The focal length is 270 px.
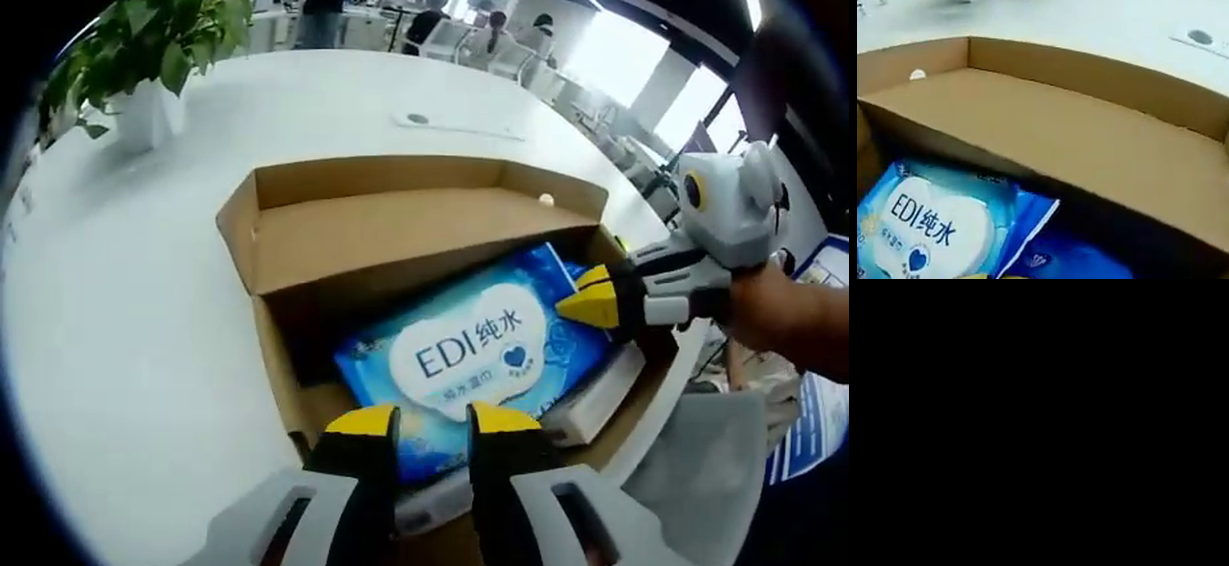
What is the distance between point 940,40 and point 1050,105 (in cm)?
15.4

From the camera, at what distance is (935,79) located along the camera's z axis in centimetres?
25.2

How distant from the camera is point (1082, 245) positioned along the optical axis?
0.422 feet

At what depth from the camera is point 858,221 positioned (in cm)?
16.2

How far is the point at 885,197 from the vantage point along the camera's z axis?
0.535ft

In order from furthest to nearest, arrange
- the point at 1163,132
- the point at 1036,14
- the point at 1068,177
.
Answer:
the point at 1036,14, the point at 1163,132, the point at 1068,177

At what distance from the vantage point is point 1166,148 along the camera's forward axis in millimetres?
168

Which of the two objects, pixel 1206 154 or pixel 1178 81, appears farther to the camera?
pixel 1178 81

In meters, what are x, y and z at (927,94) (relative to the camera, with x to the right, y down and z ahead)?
(-0.095, -0.040, 0.210)

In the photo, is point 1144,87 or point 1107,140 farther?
point 1144,87

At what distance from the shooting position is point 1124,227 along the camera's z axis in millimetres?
113

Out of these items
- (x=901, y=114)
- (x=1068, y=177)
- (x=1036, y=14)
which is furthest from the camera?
(x=1036, y=14)

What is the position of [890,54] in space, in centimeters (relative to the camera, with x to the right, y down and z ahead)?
(-14.1, -8.5, 21.9)

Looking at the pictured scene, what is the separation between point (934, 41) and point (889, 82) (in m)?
0.070

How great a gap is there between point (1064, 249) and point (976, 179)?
0.062 metres

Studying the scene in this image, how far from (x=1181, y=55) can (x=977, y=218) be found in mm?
316

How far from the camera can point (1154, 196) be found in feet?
0.373

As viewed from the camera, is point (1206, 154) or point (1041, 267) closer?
point (1041, 267)

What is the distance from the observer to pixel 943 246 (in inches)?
4.98

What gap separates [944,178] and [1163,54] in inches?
11.79

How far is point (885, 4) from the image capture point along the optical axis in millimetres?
795

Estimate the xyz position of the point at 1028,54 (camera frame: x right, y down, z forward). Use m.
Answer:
(-0.012, -0.089, 0.271)

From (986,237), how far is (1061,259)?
1.53 inches
